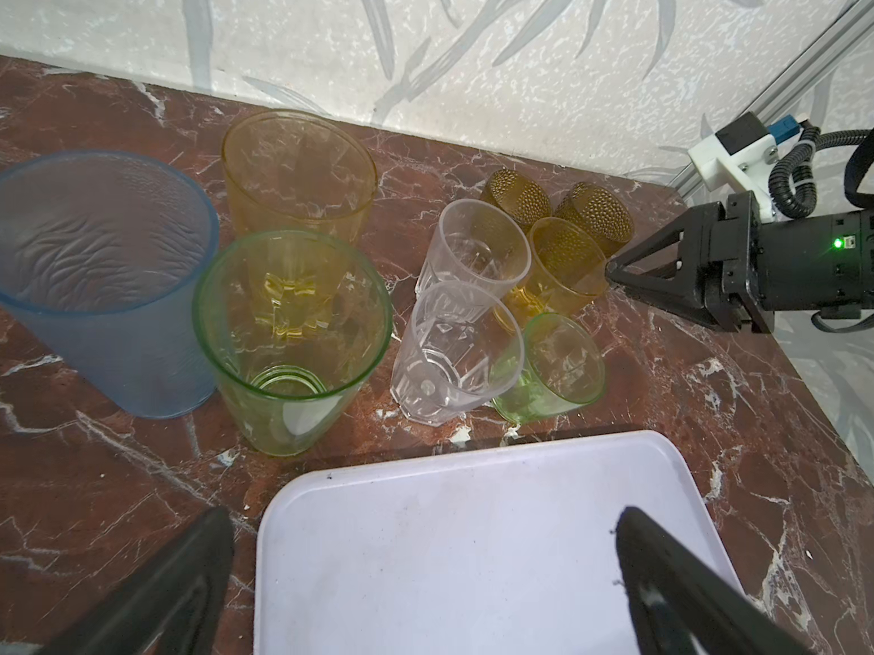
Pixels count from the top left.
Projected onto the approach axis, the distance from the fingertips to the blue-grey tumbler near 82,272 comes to 127 millimetres.
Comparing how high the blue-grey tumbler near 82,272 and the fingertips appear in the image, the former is higher.
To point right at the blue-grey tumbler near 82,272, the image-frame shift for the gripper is up.
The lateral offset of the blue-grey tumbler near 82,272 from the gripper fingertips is 183 millimetres left.
